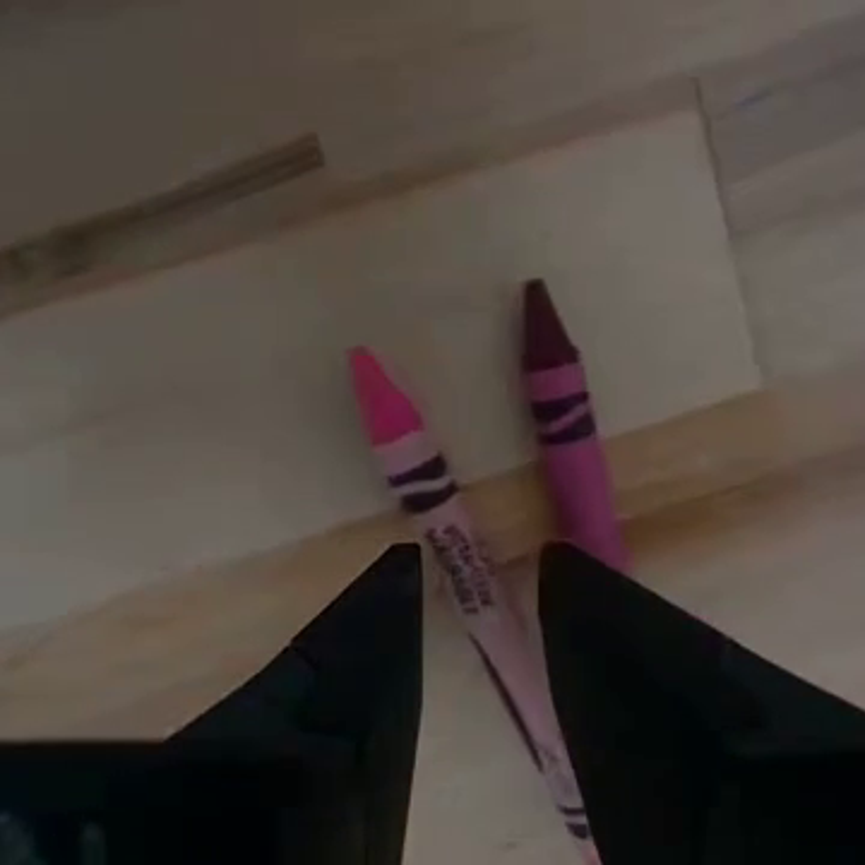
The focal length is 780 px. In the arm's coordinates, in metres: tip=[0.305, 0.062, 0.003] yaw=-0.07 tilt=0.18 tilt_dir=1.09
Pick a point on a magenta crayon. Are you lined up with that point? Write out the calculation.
Magenta crayon: pixel (416, 469)
Spot straight below the gripper: (483, 558)
Offset right in the image: about -0.010 m
Offset up in the image: about 0.014 m
Image right, in the arm's axes = (cos(yaw), sin(yaw)) = (cos(-0.07), sin(-0.07)) = (0.998, -0.070)
Image up, in the arm's axes = (-sin(yaw), cos(yaw)) = (0.070, 0.998)
Move = offset right * image right + offset up * image up = -0.010 * (0.998, -0.070) + 0.014 * (0.070, 0.998) = (-0.009, 0.015) m
Target = tip + move = (0.305, 0.062) + (-0.009, 0.015) = (0.296, 0.077) m
Distance to move = sqrt((-0.009)^2 + 0.015^2) = 0.017 m
Lined up (within 0.02 m)? 0.017 < 0.02, so yes
